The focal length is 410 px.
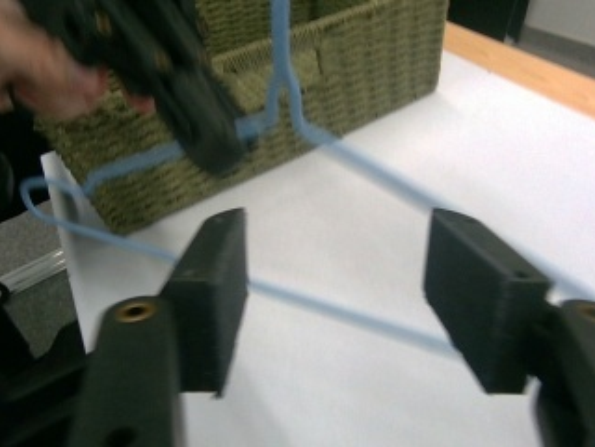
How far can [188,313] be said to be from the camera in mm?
74

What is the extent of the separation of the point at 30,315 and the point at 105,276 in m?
1.007

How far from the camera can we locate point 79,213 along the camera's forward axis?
1.298 feet

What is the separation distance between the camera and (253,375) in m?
0.271

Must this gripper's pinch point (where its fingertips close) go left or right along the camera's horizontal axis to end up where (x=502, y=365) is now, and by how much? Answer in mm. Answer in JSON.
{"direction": "right", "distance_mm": 30}

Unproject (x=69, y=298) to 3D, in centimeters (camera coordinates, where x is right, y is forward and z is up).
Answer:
(-65.2, 115.7, -21.6)

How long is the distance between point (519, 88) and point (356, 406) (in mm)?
392

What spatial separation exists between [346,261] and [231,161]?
0.178 meters

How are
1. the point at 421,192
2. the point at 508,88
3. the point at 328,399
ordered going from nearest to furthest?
the point at 328,399, the point at 421,192, the point at 508,88

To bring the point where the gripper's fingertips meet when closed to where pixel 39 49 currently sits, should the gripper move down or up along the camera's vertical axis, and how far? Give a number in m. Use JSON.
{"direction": "up", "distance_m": 0.085}

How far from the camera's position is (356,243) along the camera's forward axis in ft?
1.092

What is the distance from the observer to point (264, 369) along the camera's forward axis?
0.273 metres

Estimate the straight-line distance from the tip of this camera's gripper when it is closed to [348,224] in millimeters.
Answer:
238

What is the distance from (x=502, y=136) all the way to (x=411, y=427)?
0.966ft

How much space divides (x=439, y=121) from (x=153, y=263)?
12.48 inches

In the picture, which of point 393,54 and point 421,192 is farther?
point 393,54

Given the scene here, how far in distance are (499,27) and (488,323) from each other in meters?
1.417

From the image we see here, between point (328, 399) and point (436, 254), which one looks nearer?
point (436, 254)

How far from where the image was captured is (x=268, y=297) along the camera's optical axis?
309 mm

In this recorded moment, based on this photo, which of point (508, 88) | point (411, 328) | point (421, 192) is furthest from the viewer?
point (508, 88)

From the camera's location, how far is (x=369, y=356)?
270 mm

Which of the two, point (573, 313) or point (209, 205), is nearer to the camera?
point (573, 313)

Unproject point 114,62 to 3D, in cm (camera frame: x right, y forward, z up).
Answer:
(-7.6, 16.7, 6.7)

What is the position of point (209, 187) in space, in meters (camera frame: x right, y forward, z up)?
(-0.083, 0.381, 0.034)

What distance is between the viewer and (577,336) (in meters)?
0.062

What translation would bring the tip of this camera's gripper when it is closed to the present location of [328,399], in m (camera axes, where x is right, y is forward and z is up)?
(0.010, 0.143, -0.105)

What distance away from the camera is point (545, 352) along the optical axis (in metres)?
0.070
